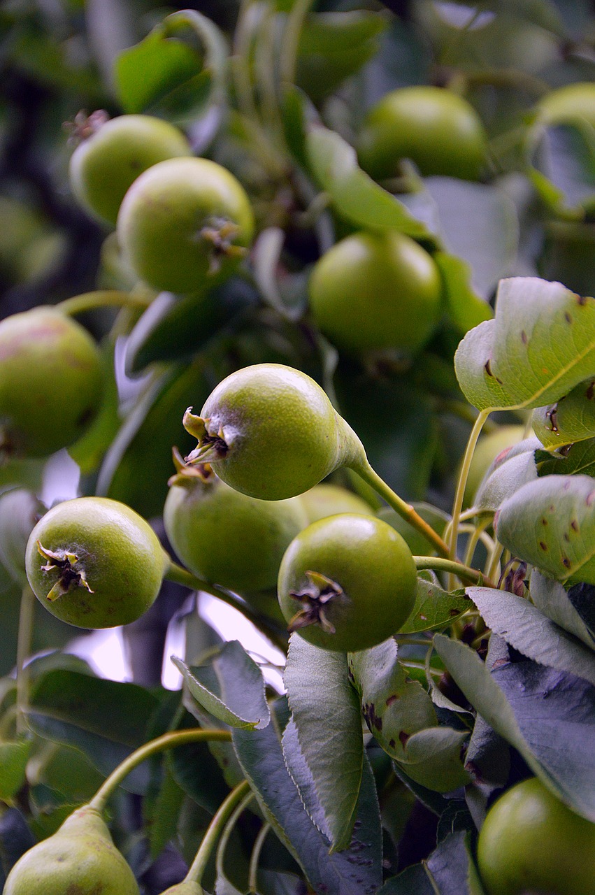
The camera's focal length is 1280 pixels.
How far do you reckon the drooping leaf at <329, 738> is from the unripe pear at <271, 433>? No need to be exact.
They're about 8 centimetres apart.
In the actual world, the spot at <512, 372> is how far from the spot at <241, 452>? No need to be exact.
Somewhere around 7 centimetres.
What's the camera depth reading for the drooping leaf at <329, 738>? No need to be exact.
The drooping leaf at <329, 738> sits about 31 centimetres away.
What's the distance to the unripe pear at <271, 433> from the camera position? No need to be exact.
Roughly 29 centimetres.
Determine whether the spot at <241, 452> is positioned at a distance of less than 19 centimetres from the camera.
No
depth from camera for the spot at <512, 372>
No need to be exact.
Roughly 31 centimetres from the viewpoint.
